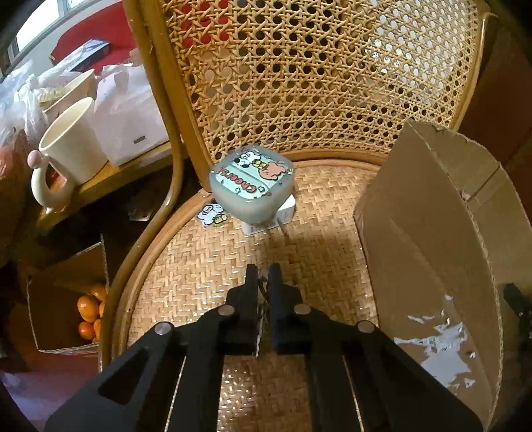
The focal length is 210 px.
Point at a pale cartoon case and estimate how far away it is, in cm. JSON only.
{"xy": [252, 184], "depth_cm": 13.4}
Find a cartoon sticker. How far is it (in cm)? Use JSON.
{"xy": [213, 214], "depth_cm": 18.3}
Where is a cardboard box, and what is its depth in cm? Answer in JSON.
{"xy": [432, 232], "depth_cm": 8.3}
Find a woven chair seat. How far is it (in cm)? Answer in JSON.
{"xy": [199, 266], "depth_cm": 15.8}
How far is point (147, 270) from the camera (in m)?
0.16
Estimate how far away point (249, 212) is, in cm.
13.3
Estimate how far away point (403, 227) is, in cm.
10.9
